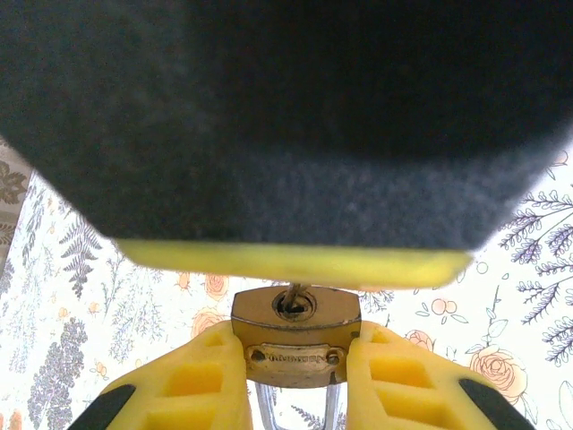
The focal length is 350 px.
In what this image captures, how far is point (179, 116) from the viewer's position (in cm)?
2.5

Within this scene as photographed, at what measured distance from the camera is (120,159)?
0.03 m

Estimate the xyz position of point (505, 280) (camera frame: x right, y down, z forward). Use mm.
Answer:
(116, 35, 186)

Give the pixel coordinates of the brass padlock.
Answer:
[295, 345]

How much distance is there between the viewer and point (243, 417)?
7.2 cm

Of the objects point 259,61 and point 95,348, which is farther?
point 95,348

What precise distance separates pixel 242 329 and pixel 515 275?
168 mm

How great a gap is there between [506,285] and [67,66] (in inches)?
8.41

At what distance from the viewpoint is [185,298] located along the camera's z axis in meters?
0.30

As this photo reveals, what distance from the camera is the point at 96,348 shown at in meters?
0.35

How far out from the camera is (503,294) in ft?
0.61

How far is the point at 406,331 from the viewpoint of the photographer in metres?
0.21

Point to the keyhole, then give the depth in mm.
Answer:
[297, 304], 82 mm

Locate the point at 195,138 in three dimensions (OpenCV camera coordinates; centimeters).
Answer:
(-0.7, -0.6, 2.6)

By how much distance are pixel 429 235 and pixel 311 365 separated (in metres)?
0.06

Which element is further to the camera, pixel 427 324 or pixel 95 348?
pixel 95 348

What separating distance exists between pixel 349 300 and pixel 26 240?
1.752 ft

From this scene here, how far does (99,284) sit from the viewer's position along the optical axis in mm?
366

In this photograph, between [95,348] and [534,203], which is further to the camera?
[95,348]
